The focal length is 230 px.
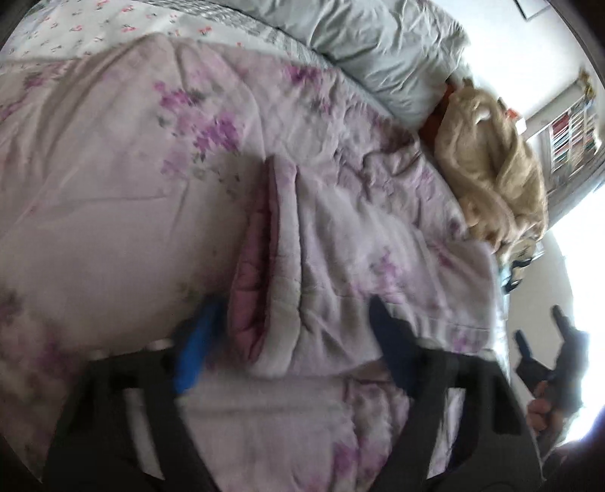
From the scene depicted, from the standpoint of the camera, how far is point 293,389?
11.3 centimetres

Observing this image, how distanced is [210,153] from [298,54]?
37.7 centimetres

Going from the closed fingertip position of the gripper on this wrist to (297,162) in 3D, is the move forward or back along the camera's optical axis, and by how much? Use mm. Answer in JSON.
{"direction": "forward", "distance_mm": 65}

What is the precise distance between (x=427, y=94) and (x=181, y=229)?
0.725m

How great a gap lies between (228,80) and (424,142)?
0.658 m

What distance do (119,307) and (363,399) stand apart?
6.57 inches

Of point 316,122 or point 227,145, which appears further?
point 316,122

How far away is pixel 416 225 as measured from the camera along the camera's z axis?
274 mm

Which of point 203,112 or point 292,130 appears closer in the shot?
point 203,112

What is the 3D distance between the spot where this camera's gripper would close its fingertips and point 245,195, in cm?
7.3

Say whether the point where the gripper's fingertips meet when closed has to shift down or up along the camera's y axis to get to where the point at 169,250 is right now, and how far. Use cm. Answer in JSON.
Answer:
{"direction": "up", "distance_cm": 3.0}

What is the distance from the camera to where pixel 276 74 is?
185mm

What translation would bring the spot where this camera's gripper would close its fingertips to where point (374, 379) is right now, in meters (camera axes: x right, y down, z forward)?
(0.065, 0.076, 0.021)

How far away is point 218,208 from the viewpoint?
132mm

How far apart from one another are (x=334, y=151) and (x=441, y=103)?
23.93 inches

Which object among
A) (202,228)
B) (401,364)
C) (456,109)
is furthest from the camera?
(456,109)

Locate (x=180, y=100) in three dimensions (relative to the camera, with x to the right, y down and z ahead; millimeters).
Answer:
(-82, -101, 132)

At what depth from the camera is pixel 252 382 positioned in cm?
10.2

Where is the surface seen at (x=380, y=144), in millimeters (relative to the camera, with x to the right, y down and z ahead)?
(121, -131, 286)

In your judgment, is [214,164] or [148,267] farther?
[214,164]

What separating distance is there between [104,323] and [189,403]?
0.052m

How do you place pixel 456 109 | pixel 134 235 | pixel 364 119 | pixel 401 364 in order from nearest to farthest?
pixel 401 364 → pixel 134 235 → pixel 364 119 → pixel 456 109

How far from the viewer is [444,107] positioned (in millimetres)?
514

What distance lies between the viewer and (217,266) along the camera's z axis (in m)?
0.118

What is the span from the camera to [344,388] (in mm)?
133

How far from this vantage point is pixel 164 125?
0.408 feet

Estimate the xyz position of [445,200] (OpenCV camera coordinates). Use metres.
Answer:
(0.271, -0.071, 0.344)
